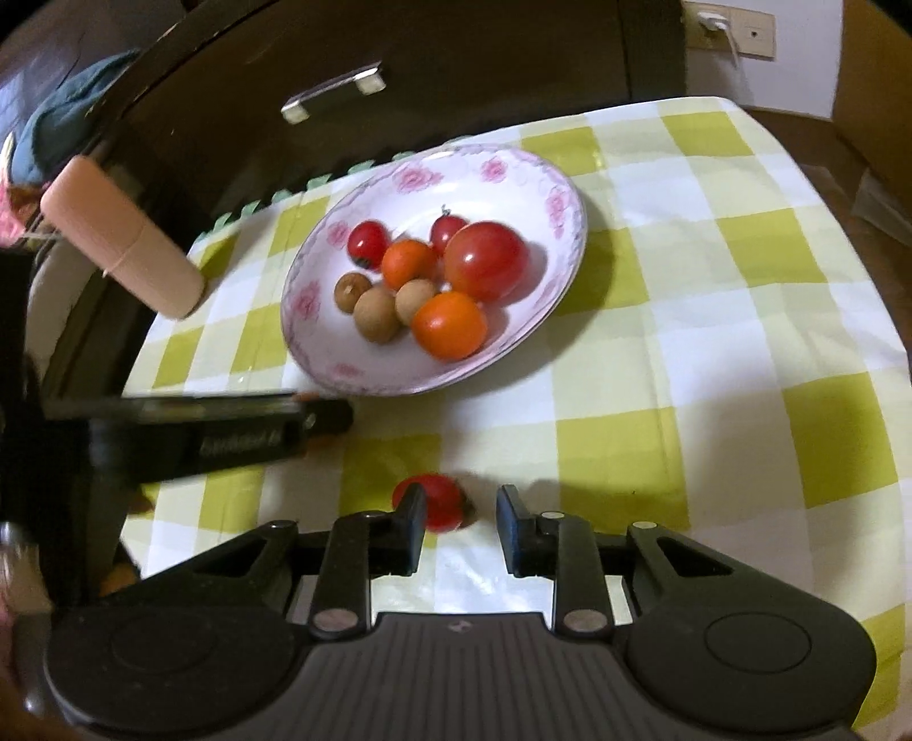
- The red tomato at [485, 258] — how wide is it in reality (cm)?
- About 3.9 cm, judging by the image.
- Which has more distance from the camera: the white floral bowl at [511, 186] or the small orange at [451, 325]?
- It would be the white floral bowl.
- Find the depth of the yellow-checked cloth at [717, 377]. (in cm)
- I'd say 17.2 cm.
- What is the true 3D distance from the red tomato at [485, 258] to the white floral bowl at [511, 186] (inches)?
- Just about 3.4 in.
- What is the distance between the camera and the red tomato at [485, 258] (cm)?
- Roughly 19.0 cm.
